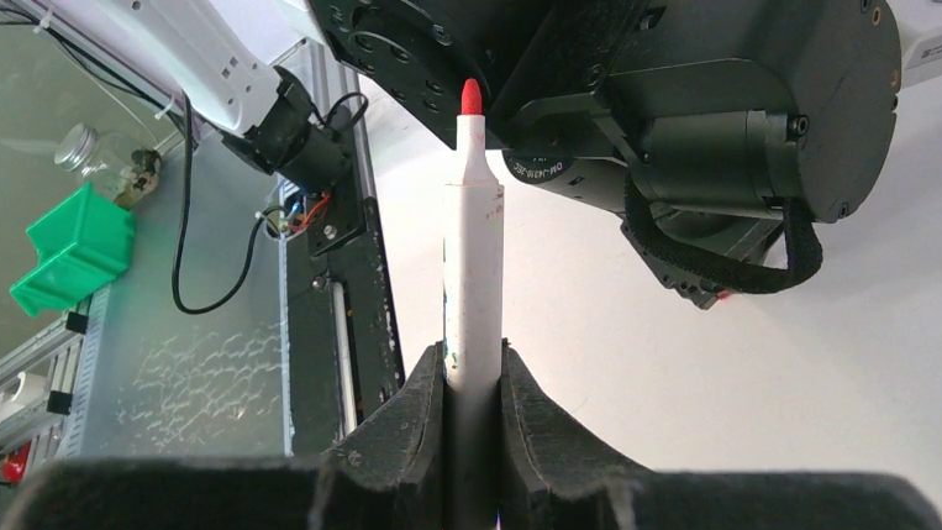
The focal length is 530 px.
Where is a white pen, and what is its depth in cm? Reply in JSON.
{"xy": [473, 231], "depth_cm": 10.8}
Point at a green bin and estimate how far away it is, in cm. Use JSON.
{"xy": [80, 235], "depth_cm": 71.3}
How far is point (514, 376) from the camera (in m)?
0.12
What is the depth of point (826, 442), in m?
0.28
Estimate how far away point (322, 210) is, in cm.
57.2
